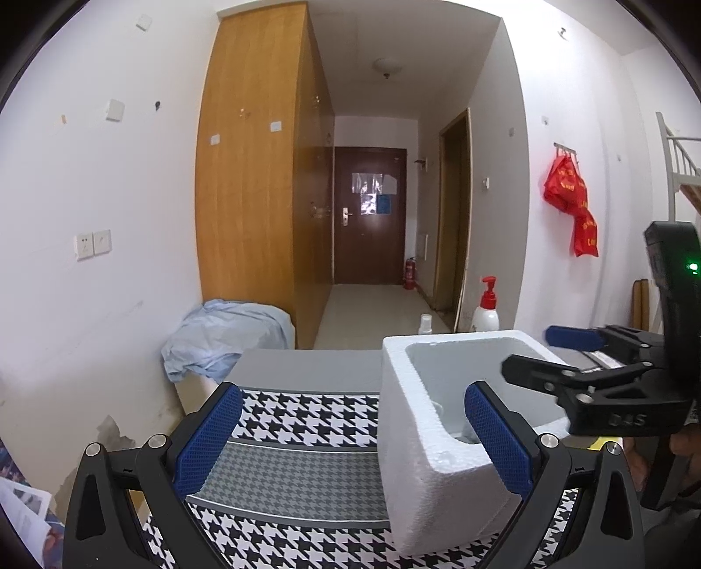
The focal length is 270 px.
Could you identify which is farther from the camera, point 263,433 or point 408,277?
point 408,277

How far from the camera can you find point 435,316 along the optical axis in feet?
9.28

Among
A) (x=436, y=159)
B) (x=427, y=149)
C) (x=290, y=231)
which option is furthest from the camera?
(x=427, y=149)

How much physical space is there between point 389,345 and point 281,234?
47.94 inches

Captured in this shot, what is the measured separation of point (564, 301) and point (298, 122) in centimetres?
191.3

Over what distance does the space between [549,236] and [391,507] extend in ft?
5.18

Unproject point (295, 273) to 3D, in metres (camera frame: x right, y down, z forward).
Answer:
(-0.315, -0.167, 1.456)

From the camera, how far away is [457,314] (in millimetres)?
2215

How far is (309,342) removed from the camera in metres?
1.97

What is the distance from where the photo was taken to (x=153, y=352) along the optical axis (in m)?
0.96

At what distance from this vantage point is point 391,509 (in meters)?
0.20

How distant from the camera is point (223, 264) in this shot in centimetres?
138.5

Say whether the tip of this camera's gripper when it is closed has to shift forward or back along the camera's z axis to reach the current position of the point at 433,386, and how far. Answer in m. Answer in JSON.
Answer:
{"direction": "forward", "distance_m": 0.150}

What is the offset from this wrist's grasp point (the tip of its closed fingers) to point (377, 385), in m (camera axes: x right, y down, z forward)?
(0.044, 0.109, 0.329)

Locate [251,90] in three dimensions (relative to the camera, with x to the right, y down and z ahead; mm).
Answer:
(-555, -1173, 1057)

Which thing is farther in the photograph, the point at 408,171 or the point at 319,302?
the point at 408,171

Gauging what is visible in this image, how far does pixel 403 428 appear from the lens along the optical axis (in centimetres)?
18.4

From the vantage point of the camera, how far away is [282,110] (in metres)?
1.11

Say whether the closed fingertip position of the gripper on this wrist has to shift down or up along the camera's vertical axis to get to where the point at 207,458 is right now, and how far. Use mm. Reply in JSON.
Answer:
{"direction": "down", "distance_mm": 18}

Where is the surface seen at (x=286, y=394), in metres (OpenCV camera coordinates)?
(-0.111, 0.152, 0.429)

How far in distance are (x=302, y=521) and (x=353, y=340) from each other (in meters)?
2.10

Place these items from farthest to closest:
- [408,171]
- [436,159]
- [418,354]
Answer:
[408,171], [436,159], [418,354]

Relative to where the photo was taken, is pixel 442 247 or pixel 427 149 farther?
pixel 427 149

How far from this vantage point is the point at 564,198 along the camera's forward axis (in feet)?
3.38

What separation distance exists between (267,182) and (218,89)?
718 mm

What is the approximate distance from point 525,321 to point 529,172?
0.86 metres

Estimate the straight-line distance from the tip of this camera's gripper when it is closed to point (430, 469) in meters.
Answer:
0.07
